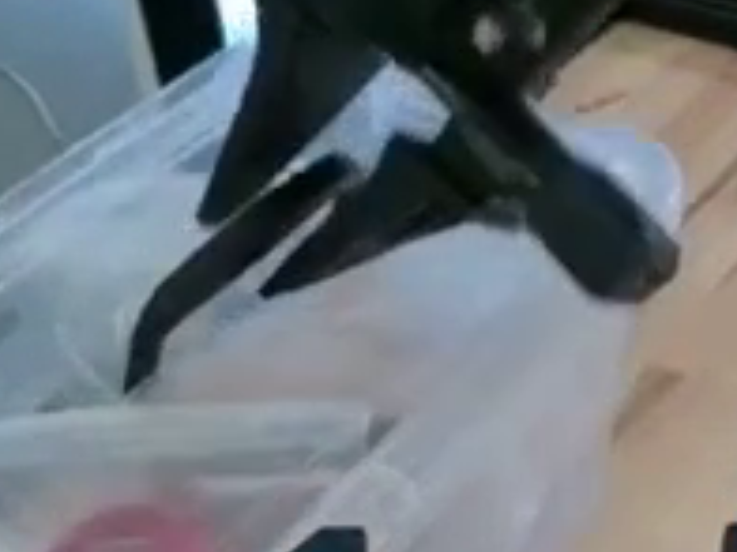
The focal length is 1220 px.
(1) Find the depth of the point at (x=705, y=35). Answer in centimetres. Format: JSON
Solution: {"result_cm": 77.9}
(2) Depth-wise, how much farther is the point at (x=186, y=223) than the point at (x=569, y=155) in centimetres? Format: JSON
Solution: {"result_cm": 11.9}
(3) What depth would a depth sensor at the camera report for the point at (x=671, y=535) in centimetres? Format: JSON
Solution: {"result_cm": 47.4}
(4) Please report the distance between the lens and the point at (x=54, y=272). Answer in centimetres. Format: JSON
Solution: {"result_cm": 40.4}
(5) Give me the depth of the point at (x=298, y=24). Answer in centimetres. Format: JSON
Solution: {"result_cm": 33.9}
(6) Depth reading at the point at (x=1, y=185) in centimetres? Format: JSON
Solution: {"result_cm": 224.0}
